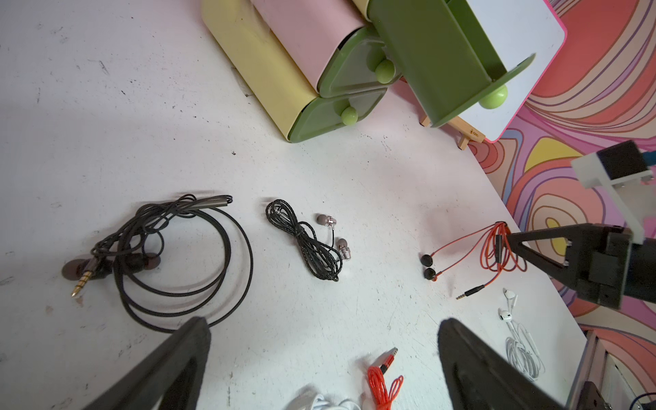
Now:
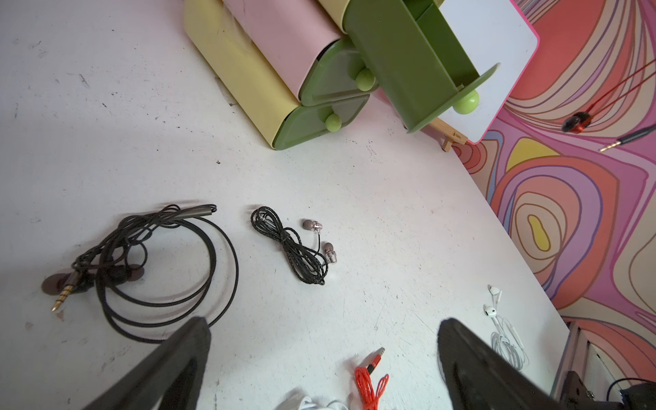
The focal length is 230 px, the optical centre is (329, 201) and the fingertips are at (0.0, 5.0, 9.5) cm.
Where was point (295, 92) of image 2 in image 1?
[313, 82]
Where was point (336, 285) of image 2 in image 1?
[349, 282]
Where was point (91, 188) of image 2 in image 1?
[110, 175]
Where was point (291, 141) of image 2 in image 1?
[306, 134]
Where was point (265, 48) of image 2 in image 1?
[283, 37]
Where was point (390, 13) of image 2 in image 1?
out of view
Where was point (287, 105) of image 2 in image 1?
[305, 96]
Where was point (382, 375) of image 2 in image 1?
[396, 377]
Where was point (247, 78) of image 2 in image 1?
[264, 68]
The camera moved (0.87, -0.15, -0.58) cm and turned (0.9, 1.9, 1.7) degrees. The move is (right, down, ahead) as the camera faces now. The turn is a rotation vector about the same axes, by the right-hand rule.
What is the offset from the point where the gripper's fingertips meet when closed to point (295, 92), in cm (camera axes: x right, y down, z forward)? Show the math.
Match in image 1: (313, 82)
Lens distortion: small
Corrected for the turn = (313, 82) rotated by (-0.9, -1.9, -1.7) degrees = (302, 87)
Disparity in x = 302 - 295 = 7 px, too small to triangulate
Depth ~ 23.4 cm
Right of the camera ~ -3.5 cm
Down from the camera ~ -10.4 cm
Offset = (right, down, depth) - fingertips = (-3.5, -10.4, 23.4) - (0.0, 5.0, 9.5) = (-3.5, -15.4, 13.9) cm
Between the fingers? no
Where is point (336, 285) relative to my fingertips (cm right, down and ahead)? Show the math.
Match in image 1: (349, 282)
Lens distortion: small
Corrected for the turn = (349, 282) rotated by (-0.9, -1.9, -1.7) degrees = (344, 285)
Disparity in x = 344 - 336 = 8 px, too small to triangulate
Depth ~ 25.5 cm
Right of the camera ~ 0.8 cm
Down from the camera ~ 8.8 cm
Offset = (right, down, depth) - fingertips = (0.8, 8.8, 25.5) - (0.0, 5.0, 9.5) = (0.8, 3.8, 16.0) cm
Between the fingers? no
